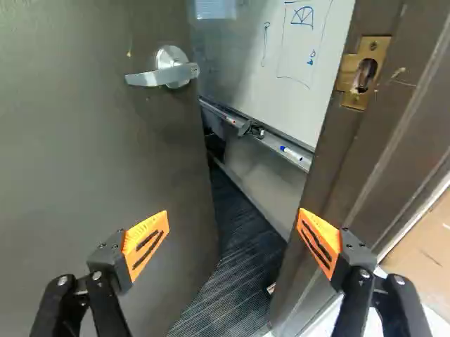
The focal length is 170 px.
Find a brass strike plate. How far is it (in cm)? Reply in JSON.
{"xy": [363, 74], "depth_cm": 18.0}
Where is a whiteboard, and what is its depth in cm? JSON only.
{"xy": [303, 63], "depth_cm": 55.8}
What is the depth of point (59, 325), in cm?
7.5
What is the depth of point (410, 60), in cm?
13.9
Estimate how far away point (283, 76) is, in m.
0.649
